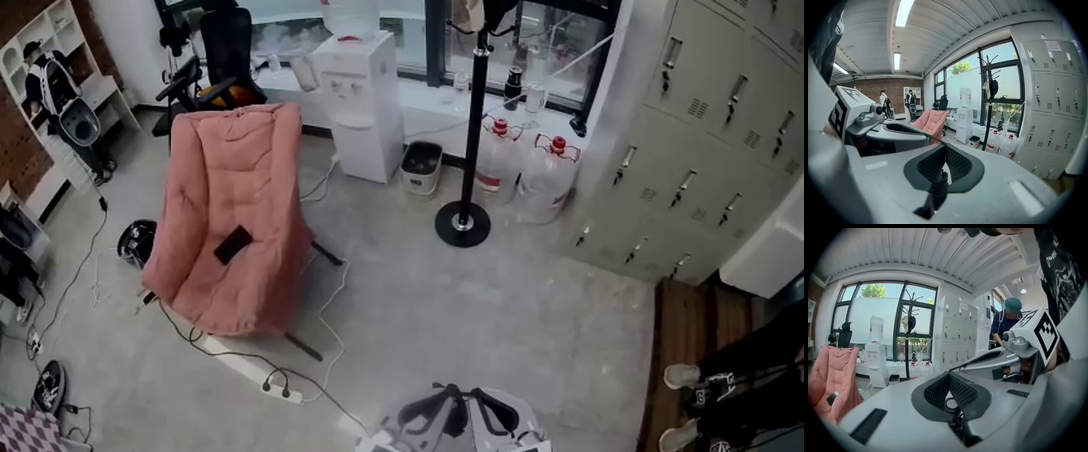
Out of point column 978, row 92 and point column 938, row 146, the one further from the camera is point column 978, row 92.
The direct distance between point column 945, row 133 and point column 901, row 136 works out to 2.04 metres.
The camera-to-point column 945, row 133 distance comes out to 2.00 metres.
